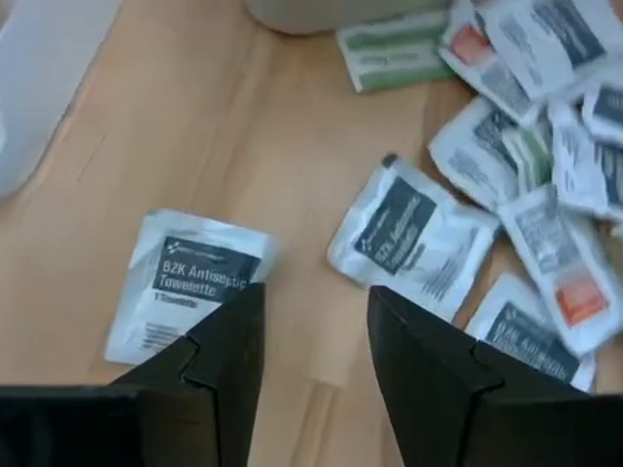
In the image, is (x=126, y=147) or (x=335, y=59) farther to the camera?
(x=335, y=59)

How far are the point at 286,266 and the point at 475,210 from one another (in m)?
0.08

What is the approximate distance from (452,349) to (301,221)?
10.3 centimetres

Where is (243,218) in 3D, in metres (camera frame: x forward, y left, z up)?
(0.165, 0.027, 0.006)

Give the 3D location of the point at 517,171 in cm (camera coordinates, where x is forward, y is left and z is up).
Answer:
(18.6, -8.8, 2.6)

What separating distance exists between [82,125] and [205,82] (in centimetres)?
5.3

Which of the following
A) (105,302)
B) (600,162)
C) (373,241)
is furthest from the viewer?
(600,162)

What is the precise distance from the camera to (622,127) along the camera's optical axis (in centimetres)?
19.8

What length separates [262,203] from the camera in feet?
0.55

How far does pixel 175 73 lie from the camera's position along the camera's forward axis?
17.4cm

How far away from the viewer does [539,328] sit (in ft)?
0.57

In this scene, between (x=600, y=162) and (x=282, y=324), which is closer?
(x=282, y=324)

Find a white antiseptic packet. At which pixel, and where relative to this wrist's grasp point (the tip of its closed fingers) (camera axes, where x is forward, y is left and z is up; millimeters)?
(179, 280), offset (45, 53, 2)

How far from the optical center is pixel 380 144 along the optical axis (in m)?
0.18

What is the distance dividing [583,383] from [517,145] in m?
0.10

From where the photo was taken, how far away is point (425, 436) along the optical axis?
77 millimetres

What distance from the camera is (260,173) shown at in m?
0.17

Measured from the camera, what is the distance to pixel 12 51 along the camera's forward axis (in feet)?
0.54
